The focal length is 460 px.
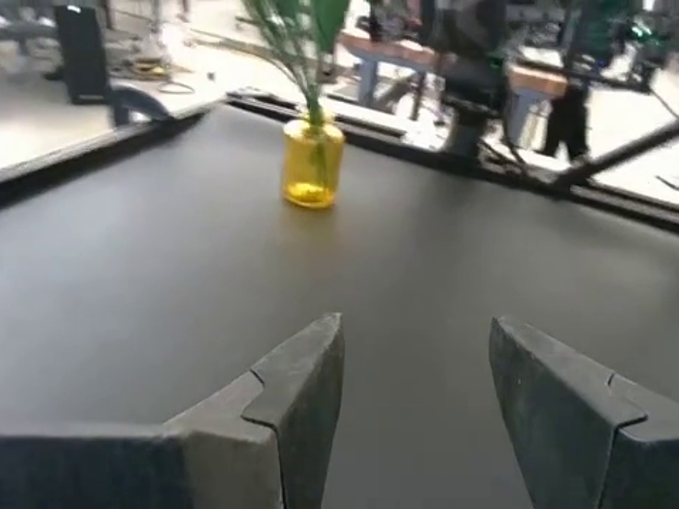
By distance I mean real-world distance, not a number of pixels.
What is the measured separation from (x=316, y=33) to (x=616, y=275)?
376 mm

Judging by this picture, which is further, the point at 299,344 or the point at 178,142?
the point at 178,142

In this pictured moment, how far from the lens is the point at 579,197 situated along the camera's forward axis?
22.95 inches

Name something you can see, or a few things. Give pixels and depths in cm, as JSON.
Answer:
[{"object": "yellow vase", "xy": [313, 164], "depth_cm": 48.1}]

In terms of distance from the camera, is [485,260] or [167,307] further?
[485,260]

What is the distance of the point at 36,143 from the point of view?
8.704ft

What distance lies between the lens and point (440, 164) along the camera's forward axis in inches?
24.87

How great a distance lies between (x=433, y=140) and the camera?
66.3cm

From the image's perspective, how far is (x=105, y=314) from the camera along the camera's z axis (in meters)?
0.340

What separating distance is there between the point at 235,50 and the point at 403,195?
4827 mm

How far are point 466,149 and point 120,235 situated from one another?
436 mm

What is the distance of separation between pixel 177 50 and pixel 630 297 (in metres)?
4.850

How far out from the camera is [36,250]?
15.56 inches

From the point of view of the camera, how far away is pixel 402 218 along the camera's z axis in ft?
1.653

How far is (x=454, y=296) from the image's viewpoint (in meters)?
0.397

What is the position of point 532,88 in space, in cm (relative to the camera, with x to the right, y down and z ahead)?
(65.8, -56.7, 150.8)

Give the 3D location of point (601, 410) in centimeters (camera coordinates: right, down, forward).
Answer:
(3.6, 2.2, 6.0)

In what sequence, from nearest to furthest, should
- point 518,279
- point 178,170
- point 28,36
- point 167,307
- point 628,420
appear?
point 628,420 → point 167,307 → point 518,279 → point 178,170 → point 28,36
